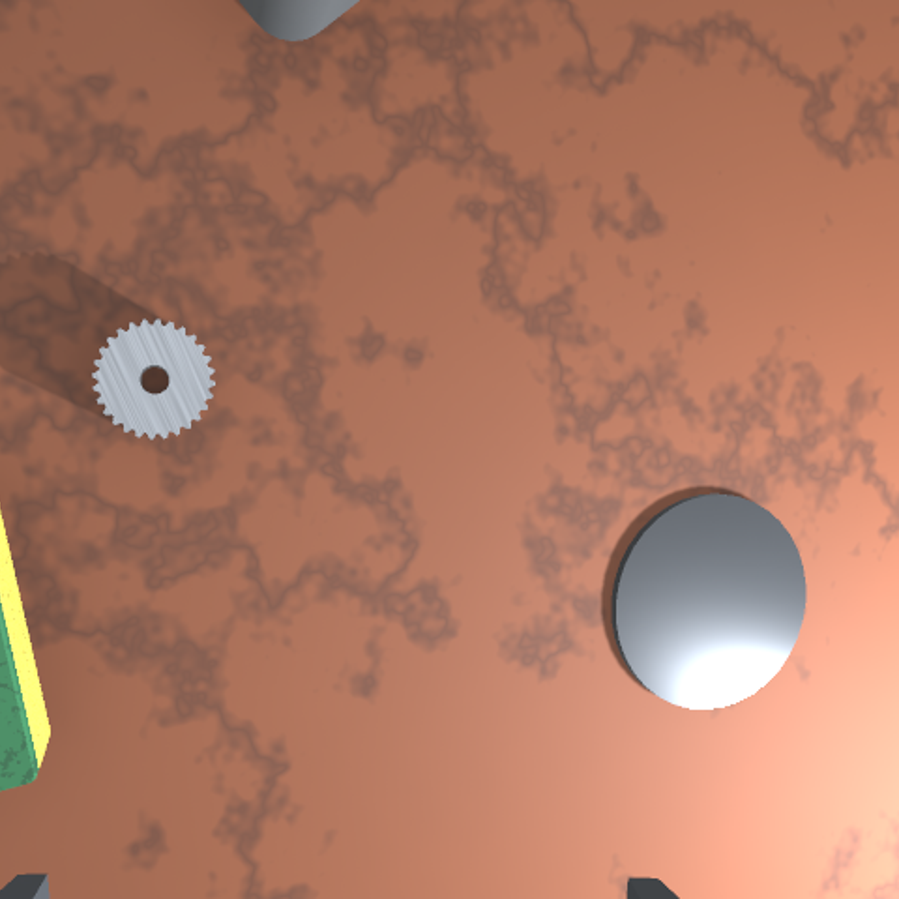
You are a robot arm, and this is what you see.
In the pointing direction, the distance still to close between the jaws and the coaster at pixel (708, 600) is 26 cm.
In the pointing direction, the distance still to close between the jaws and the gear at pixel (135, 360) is 20 cm.
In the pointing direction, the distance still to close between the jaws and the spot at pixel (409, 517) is 24 cm.
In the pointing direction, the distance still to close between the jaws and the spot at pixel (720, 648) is 25 cm.
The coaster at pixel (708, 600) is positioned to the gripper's right.
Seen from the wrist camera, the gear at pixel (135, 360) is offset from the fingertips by 7 cm left.
